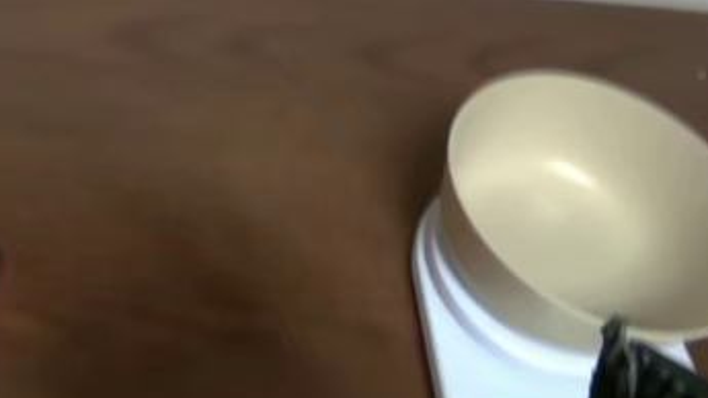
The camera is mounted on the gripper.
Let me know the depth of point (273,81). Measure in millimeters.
496
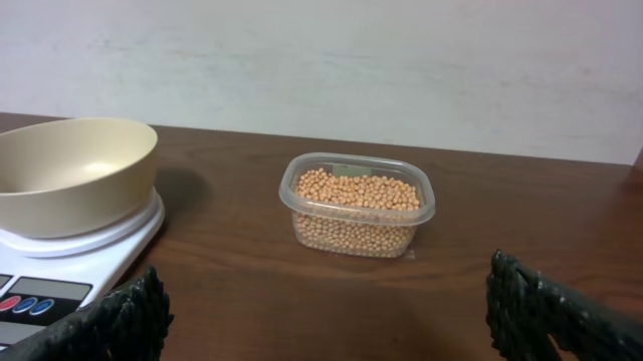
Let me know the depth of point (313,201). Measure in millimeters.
308
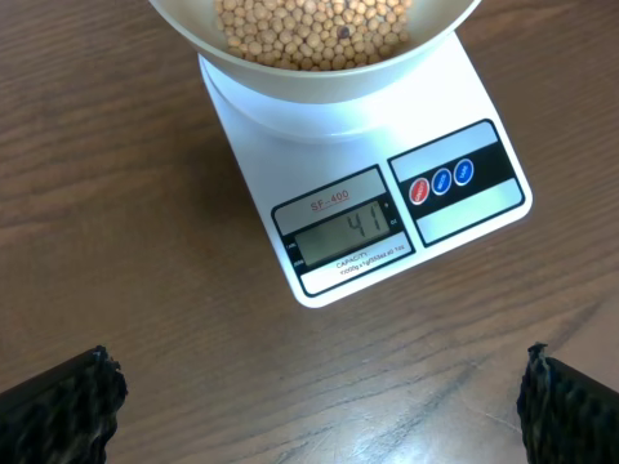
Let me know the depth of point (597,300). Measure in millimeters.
247
